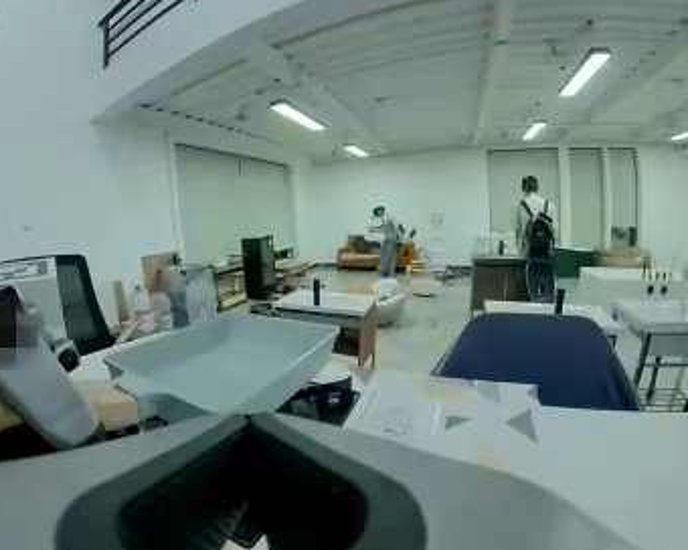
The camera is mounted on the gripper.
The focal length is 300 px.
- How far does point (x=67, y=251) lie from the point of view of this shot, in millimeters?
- roughly 2312 millimeters
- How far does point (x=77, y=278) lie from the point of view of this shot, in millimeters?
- roughly 833 millimeters
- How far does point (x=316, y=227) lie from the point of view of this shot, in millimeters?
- roughly 7028 millimeters
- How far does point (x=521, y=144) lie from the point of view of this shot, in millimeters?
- roughly 5910 millimeters
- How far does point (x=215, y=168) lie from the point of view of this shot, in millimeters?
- roughly 4442 millimeters
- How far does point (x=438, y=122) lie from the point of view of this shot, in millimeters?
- roughly 4976 millimeters
